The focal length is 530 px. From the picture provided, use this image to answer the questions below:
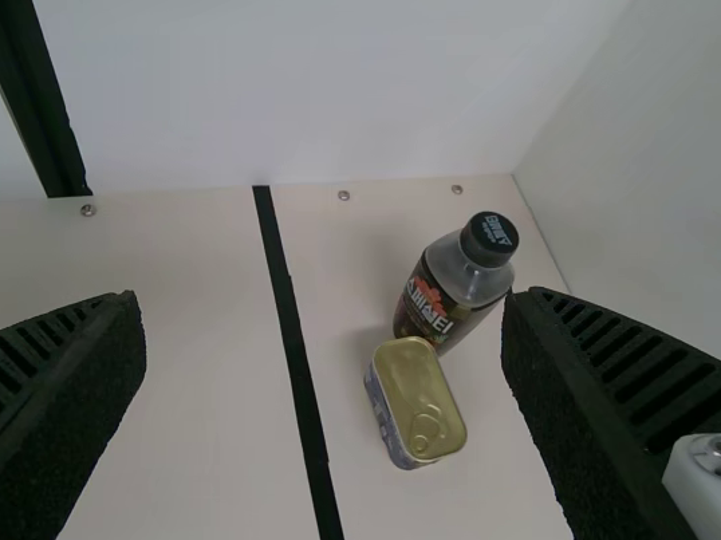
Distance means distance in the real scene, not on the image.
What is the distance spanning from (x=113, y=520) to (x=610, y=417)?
1.301 feet

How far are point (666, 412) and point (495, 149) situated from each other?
579mm

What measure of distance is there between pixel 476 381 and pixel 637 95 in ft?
0.99

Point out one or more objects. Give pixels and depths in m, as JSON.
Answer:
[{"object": "bottle", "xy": [457, 288], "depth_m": 0.395}, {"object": "gold-lidded tin", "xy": [417, 398], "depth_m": 0.422}]

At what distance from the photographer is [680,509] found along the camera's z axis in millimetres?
60

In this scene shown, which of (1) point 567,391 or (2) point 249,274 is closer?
(1) point 567,391

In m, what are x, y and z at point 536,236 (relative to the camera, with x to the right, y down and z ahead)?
(0.207, -0.039, 0.617)

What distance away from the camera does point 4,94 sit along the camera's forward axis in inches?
15.74

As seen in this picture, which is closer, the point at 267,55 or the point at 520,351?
the point at 520,351

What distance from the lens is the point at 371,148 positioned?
561mm

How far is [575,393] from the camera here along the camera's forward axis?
80 mm

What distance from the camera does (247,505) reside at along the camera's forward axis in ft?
1.30

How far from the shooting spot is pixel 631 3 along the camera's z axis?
47.1 centimetres

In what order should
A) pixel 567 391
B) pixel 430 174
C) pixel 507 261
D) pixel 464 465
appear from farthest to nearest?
pixel 430 174, pixel 464 465, pixel 507 261, pixel 567 391

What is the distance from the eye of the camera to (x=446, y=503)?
428mm

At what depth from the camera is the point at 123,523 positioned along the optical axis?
1.218 ft

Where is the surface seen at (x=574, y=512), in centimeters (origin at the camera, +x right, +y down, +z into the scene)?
(3.3, 3.7, 7.9)

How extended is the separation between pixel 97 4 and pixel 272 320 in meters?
0.28
